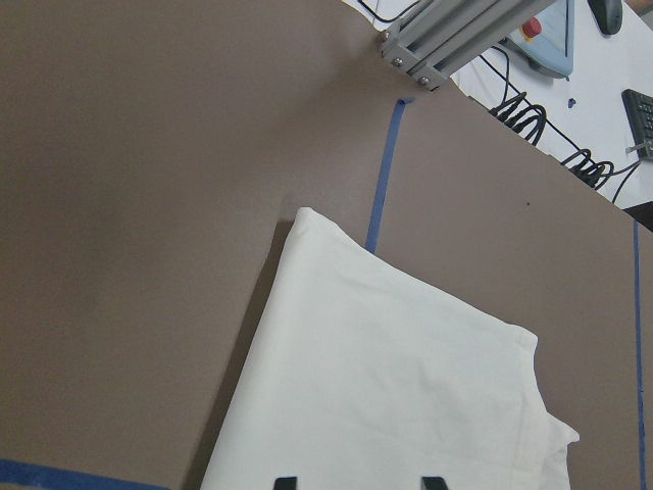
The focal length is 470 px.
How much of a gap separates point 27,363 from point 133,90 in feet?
0.573

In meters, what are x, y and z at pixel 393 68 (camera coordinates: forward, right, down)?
(0.439, 0.061, -0.166)

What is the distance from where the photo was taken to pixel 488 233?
1.511ft

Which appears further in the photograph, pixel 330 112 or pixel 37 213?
pixel 330 112

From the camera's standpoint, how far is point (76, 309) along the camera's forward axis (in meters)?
0.258

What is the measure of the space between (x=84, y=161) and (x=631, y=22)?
1.245m

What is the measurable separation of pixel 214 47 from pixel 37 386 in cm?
24.9

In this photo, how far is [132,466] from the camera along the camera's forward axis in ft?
0.837

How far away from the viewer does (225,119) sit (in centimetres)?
33.5

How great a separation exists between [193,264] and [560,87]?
771mm

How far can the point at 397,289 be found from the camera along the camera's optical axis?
1.256 feet

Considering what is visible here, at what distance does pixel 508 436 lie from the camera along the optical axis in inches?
15.84

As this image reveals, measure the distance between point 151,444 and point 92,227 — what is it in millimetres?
127

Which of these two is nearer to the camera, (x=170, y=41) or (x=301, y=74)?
(x=170, y=41)

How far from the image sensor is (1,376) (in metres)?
0.234

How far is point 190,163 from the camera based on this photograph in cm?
31.3

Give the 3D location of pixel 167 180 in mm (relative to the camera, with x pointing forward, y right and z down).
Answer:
(303, -101, -43)

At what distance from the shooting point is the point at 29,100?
10.64 inches

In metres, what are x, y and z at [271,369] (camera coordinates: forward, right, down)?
(0.309, -0.036, 0.079)

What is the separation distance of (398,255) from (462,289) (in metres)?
0.076

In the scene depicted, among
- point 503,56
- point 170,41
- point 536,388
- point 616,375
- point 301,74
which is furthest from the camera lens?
point 503,56

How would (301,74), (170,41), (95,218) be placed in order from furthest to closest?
(301,74), (170,41), (95,218)

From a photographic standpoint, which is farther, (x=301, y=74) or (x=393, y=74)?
(x=393, y=74)
